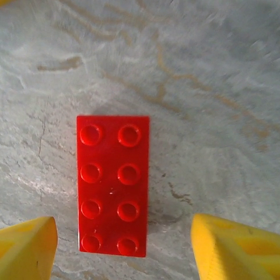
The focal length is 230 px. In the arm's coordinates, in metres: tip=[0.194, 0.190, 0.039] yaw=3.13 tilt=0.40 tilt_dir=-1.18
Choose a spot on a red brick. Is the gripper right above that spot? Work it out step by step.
Red brick: pixel (112, 192)
Where the gripper would land: (125, 221)
Gap right in the picture ~ -0.005 m
Gap up in the picture ~ 0.012 m
Picture right, in the arm's axes = (cos(yaw), sin(yaw)) = (cos(3.13), sin(3.13)) = (-1.000, 0.012)
Picture up, in the arm's axes = (-sin(yaw), cos(yaw)) = (-0.012, -1.000)
Move = gap right * picture right + gap up * picture up = -0.005 * (-1.000, 0.012) + 0.012 * (-0.012, -1.000) = (0.005, -0.012) m
New position = tip + move = (0.194, 0.190) + (0.005, -0.012) = (0.199, 0.178) m
Length of the move = sqrt(0.005**2 + (-0.012)**2) = 0.013 m
Lined up (within 0.02 m)? 0.013 < 0.02, so yes
